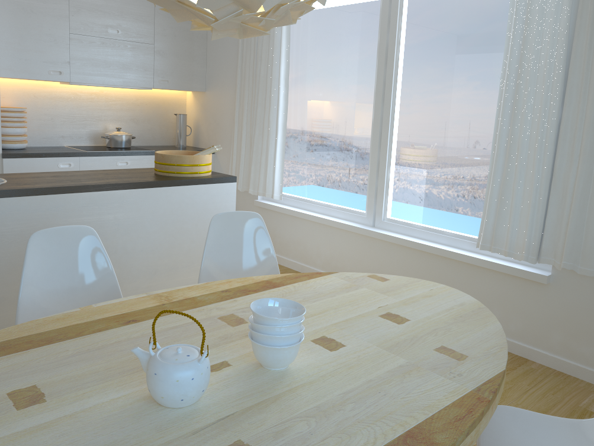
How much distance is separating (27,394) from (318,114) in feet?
11.6

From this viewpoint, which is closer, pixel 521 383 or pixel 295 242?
pixel 521 383

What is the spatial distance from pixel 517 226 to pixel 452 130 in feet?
2.69

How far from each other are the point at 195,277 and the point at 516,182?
2055 mm

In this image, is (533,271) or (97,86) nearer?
(533,271)

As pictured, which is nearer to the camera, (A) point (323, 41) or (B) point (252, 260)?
(B) point (252, 260)

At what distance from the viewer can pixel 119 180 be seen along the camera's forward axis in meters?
3.04

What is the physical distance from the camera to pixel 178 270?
3.33 m

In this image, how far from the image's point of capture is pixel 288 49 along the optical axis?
4.45m

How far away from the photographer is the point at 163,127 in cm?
566

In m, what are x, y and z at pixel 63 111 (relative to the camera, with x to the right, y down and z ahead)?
(-2.22, -1.06, 4.92)

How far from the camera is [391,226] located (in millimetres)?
3949

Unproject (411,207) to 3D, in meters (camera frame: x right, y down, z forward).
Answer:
(0.84, -0.12, 3.83)

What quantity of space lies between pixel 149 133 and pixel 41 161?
141 cm

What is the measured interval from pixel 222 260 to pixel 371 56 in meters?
2.21

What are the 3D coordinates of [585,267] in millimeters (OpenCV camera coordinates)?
(1545, 238, 2836)

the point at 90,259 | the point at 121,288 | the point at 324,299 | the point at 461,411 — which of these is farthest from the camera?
the point at 121,288

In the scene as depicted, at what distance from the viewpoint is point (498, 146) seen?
3.11m

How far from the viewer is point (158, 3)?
1.25 metres

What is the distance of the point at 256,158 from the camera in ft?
15.6

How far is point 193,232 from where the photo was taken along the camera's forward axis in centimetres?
335

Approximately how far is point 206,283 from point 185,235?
4.33ft

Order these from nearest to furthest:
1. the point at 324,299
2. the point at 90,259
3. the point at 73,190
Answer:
1. the point at 324,299
2. the point at 90,259
3. the point at 73,190
